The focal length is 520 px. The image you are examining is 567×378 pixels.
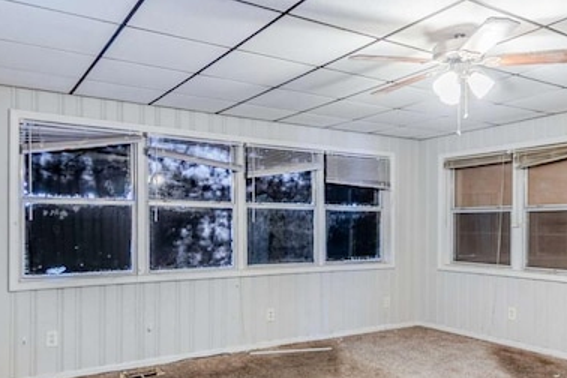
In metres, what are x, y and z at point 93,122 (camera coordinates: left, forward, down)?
(1.55, 4.66, -0.54)

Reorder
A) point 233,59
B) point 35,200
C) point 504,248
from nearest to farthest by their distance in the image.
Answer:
1. point 233,59
2. point 35,200
3. point 504,248

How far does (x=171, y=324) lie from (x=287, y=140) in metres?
2.13

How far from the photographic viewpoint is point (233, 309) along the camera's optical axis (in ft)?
16.7

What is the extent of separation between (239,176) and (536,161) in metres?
2.91

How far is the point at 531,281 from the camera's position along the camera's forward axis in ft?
15.9

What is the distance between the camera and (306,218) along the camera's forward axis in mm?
5596

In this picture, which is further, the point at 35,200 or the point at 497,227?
the point at 497,227

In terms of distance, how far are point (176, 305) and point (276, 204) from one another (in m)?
1.39

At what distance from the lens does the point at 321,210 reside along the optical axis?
5636 millimetres

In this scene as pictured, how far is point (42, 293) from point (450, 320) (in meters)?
4.07

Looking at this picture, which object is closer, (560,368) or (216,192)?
(560,368)

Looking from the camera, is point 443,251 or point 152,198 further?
point 443,251

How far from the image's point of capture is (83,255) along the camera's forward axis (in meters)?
4.57

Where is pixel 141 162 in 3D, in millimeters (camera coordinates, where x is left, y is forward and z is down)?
(1213, 4812, -213)

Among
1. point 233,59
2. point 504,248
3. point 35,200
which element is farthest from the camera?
point 504,248

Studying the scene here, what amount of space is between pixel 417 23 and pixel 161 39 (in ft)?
4.84

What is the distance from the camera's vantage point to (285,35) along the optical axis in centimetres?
307

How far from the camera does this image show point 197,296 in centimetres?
494

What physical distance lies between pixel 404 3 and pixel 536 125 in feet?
9.92

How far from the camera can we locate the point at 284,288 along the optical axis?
5349 mm

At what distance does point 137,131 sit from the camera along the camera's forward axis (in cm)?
483

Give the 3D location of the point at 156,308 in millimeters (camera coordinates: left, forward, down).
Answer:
(1112, 4772, 1069)
